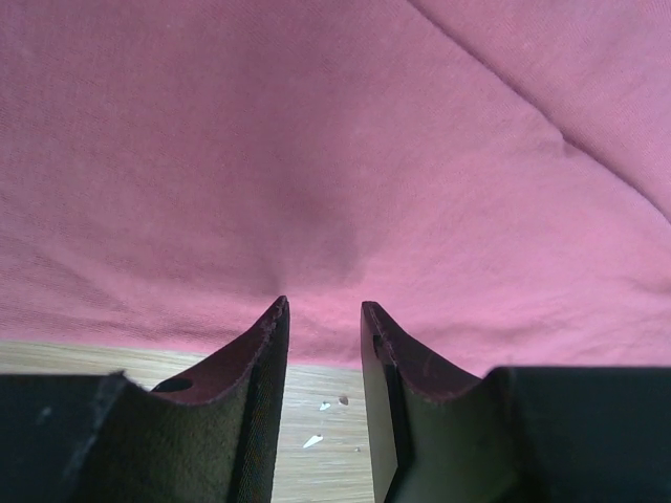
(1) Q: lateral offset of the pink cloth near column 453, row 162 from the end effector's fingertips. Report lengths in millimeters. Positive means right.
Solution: 43
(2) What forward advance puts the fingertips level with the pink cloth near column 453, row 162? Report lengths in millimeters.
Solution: 30
